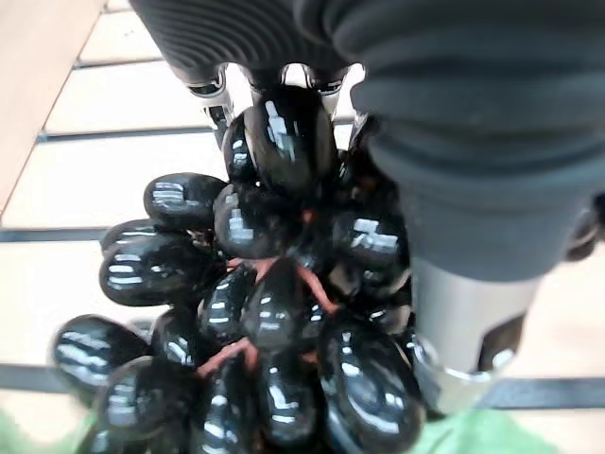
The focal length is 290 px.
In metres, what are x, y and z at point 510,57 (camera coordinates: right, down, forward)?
(0.026, -0.024, 0.038)

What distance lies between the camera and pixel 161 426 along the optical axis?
0.276 ft

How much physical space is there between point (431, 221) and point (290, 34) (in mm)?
50

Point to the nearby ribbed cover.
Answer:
(473, 124)

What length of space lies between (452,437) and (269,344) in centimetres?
14.9

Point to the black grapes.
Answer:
(256, 313)

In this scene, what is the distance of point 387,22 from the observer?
4.3cm

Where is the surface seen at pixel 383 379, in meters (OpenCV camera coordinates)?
(0.021, 0.038, 0.082)

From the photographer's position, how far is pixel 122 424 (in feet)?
0.265

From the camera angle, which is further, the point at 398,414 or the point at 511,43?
the point at 398,414

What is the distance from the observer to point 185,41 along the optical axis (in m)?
0.073

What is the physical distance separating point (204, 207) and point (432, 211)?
0.257ft

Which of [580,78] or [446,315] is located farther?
[446,315]

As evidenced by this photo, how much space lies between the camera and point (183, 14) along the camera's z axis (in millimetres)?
66

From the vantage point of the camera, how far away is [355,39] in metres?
0.049

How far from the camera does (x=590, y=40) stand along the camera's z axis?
0.035m

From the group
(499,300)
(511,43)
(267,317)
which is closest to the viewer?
(511,43)

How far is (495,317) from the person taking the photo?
63 mm
